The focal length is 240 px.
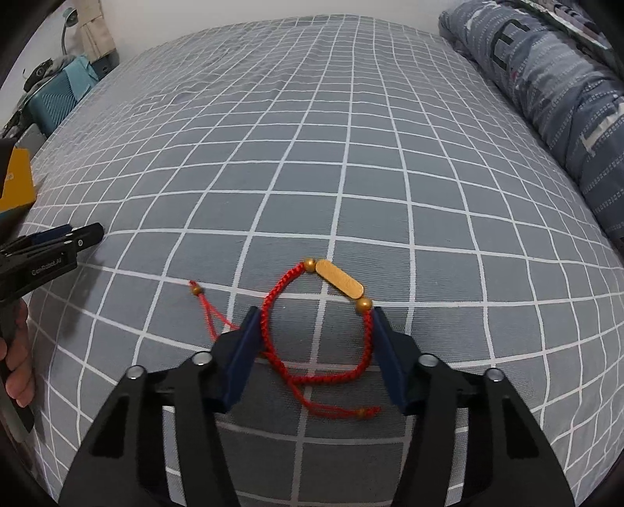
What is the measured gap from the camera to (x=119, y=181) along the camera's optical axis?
0.598 ft

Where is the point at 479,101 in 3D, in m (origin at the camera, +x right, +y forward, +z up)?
(0.309, 0.312, 0.293)

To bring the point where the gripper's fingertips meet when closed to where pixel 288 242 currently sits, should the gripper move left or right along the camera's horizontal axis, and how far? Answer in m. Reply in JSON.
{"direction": "left", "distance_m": 0.018}

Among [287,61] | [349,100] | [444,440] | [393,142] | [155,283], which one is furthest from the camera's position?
[287,61]

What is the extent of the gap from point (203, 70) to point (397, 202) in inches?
20.89

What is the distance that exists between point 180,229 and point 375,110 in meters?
0.249

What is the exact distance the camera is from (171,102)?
0.289 metres

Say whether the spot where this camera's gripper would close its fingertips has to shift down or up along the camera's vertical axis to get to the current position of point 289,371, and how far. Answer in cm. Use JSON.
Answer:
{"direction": "down", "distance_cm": 1.8}

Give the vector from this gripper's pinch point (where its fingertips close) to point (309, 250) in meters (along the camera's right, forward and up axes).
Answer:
(-0.006, 0.007, 0.039)

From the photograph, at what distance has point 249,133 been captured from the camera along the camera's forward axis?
0.698 ft

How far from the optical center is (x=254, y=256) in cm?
13.4

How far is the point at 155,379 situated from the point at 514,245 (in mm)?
227

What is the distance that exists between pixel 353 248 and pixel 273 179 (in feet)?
0.266

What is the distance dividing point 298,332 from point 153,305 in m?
0.088

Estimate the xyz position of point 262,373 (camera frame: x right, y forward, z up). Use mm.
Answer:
(-26, 100, -56)

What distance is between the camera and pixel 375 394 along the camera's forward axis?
95 mm

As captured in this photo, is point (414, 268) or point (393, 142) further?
point (393, 142)

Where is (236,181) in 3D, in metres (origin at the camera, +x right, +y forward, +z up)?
(-0.063, 0.170, 0.056)

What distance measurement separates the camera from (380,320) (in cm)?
10.0

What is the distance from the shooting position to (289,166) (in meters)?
0.179

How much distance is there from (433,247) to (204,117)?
11.56 inches

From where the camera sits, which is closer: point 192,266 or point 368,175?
point 192,266

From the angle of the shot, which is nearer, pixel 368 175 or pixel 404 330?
pixel 404 330

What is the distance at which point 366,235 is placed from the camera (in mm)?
143

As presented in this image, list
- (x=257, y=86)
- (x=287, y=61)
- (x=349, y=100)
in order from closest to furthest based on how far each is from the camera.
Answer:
(x=349, y=100) < (x=257, y=86) < (x=287, y=61)

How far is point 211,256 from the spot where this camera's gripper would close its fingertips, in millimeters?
74

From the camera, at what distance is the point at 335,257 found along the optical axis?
13.4 centimetres
